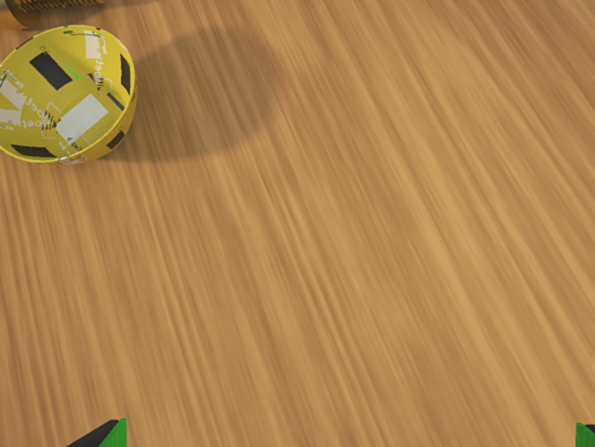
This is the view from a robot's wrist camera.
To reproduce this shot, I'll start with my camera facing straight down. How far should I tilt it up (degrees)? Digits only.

20

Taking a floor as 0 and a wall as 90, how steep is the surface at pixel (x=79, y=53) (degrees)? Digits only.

62

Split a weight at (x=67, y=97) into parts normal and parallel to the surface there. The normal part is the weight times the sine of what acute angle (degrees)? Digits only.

37

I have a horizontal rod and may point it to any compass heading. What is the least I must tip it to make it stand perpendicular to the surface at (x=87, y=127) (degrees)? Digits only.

90

